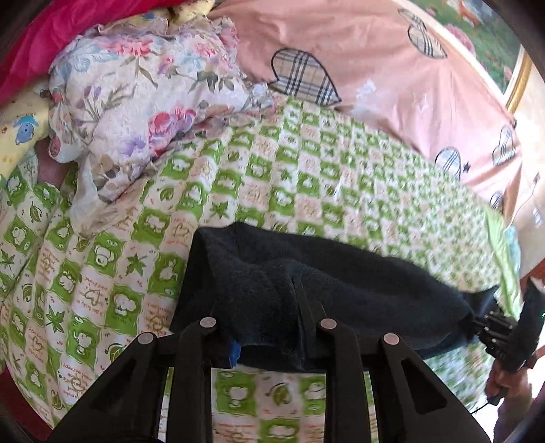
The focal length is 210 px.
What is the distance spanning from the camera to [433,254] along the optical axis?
0.32 metres

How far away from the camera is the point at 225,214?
23.7 cm

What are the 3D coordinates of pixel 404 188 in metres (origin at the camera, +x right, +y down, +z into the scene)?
(0.301, -0.087, 0.386)

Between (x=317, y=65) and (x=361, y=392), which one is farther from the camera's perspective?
(x=317, y=65)

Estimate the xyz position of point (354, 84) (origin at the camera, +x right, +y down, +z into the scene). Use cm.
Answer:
(19.2, -32.1, 35.8)

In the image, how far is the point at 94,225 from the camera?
0.554 ft

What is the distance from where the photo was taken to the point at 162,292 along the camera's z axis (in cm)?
16.7

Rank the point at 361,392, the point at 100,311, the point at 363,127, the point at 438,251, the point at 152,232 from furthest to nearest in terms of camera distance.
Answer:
the point at 363,127 > the point at 438,251 > the point at 152,232 > the point at 100,311 > the point at 361,392

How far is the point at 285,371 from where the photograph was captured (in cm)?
15.5

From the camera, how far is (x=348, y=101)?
0.39m

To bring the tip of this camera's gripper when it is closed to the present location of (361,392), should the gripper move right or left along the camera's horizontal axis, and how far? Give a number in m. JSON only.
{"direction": "right", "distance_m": 0.027}

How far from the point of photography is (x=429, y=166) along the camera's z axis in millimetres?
445

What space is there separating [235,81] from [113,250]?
33.4 centimetres

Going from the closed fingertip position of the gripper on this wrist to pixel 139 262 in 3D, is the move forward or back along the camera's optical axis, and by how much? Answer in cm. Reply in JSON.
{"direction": "forward", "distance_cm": 4.2}

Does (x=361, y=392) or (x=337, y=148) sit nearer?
(x=361, y=392)

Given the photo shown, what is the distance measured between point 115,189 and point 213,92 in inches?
8.14

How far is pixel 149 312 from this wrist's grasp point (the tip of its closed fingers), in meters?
0.11

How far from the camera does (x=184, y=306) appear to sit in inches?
6.12

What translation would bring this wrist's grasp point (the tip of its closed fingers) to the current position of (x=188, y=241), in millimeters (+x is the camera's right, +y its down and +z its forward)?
(-79, -22, 70)

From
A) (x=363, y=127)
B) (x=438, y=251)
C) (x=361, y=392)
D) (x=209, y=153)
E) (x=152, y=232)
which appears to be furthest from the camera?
(x=363, y=127)

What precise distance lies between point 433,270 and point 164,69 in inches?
21.20

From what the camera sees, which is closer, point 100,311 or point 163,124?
point 100,311

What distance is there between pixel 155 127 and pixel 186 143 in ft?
0.18

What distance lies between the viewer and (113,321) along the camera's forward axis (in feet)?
0.44

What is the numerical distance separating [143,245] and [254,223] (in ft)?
0.42

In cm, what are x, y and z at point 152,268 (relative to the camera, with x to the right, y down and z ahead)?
(-10.9, 3.8, 17.5)

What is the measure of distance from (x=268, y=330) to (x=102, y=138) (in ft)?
0.78
